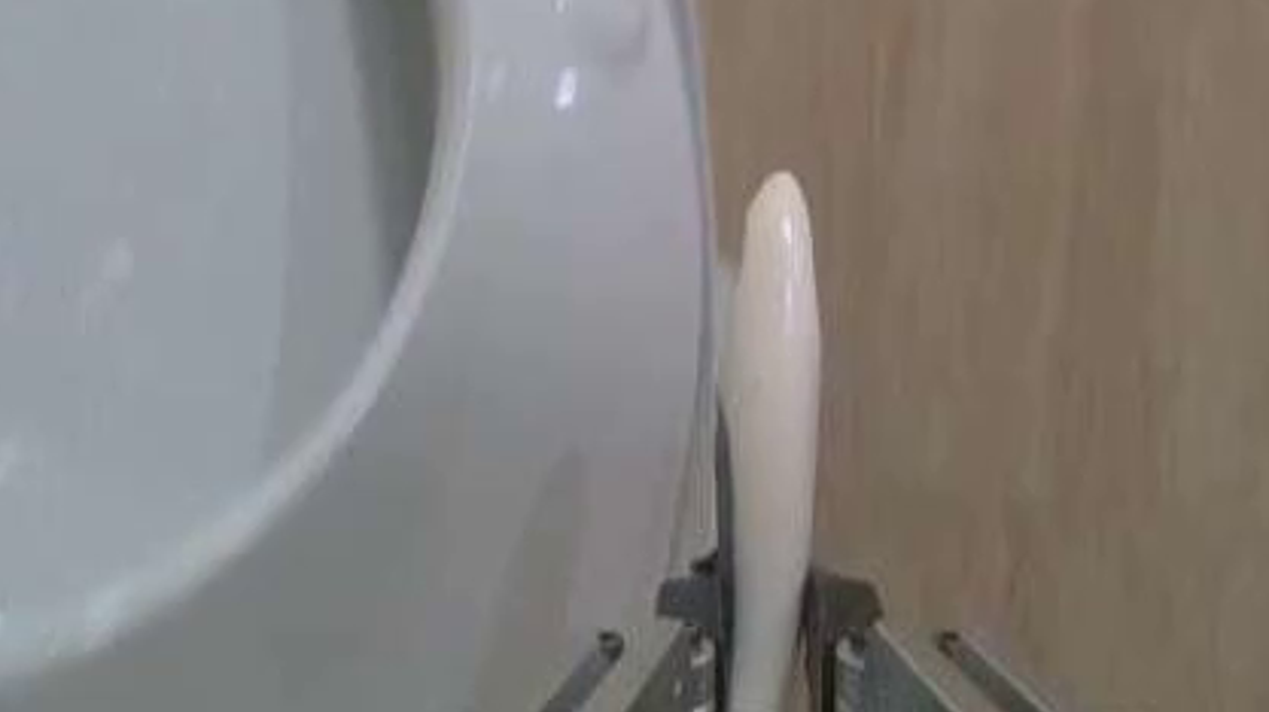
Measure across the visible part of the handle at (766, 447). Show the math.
True span ≈ 1.9 cm
Endpoints: (728, 447), (817, 447)
Apparent span = 817 - 728 = 89 px
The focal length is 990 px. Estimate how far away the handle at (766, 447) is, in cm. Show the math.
Depth = focal length × true span / apparent span = 990 × 1.9 / 89 = 21.1 cm
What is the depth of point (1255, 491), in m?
0.461
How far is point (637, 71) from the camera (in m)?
0.290
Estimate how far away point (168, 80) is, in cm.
25.3
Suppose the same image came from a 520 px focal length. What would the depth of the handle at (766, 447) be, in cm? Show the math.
Depth = focal length × true span / apparent span = 520 × 1.9 / 89 = 11.1 cm
